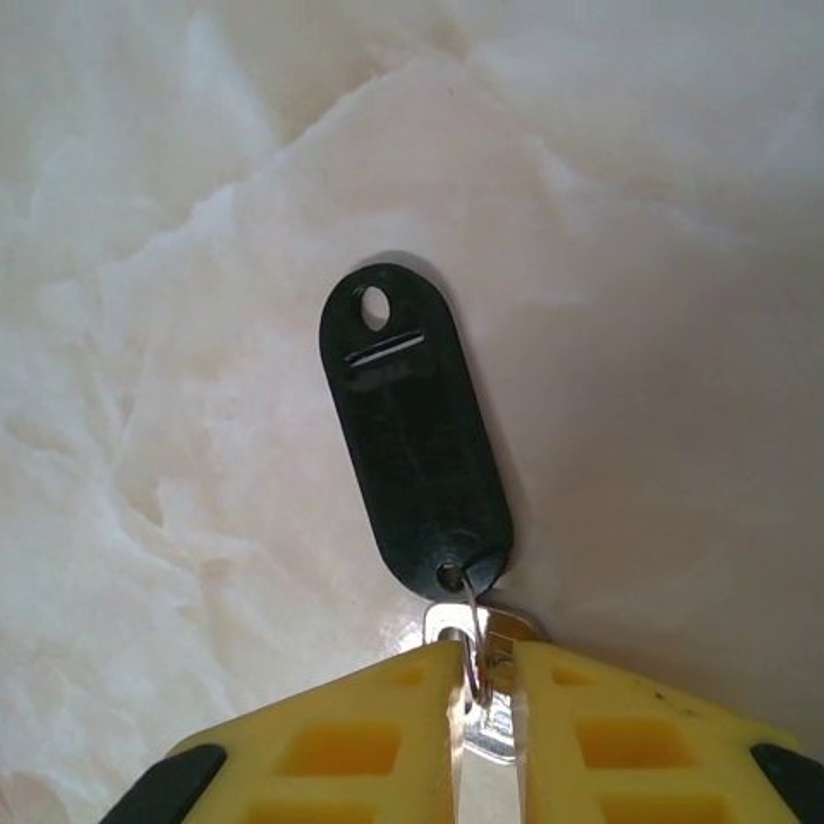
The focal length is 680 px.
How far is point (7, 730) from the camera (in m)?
0.17
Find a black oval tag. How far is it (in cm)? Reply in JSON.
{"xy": [416, 438], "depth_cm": 9.5}
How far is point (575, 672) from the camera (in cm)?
8.0
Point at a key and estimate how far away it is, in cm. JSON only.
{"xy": [490, 713], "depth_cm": 9.8}
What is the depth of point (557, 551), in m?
0.09
